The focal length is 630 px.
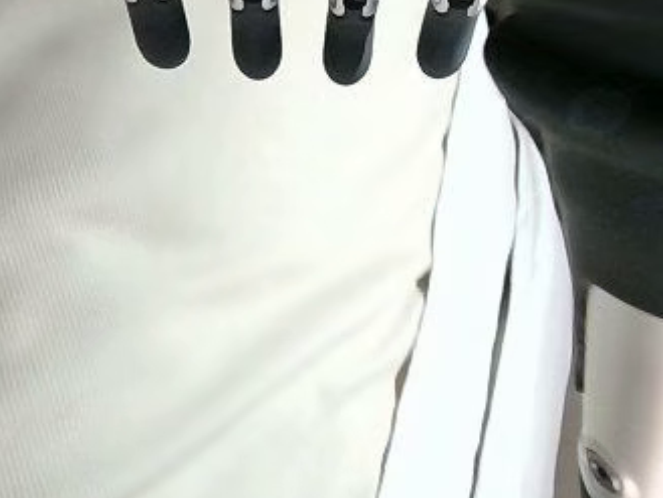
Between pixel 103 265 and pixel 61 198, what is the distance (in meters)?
0.041

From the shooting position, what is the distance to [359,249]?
500 millimetres

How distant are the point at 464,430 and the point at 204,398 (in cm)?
53.4

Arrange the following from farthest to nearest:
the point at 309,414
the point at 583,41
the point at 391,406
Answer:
the point at 391,406 → the point at 309,414 → the point at 583,41

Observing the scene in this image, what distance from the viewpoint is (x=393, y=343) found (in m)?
0.572

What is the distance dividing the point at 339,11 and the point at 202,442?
0.279 m

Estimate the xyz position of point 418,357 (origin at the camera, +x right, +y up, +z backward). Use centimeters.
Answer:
(8.3, -10.4, -63.0)

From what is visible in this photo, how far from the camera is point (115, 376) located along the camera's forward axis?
0.321 meters

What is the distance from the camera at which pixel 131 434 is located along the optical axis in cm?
32.7

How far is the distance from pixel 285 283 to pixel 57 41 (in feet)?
0.667

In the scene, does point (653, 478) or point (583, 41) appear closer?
point (583, 41)

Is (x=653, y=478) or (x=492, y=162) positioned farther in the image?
(x=492, y=162)

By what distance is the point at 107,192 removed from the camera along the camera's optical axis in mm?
326

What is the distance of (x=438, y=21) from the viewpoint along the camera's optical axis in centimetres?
14.8

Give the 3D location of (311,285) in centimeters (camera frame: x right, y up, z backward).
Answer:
(-1.5, -2.4, -44.3)

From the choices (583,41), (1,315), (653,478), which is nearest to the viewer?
(583,41)

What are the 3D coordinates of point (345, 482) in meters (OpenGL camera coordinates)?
(0.010, -0.184, -0.517)

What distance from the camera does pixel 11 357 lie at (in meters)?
0.295

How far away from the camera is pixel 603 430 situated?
8.8 cm

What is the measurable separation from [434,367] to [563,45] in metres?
0.645

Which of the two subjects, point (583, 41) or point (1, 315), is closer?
point (583, 41)

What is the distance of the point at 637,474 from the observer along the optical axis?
0.287 feet
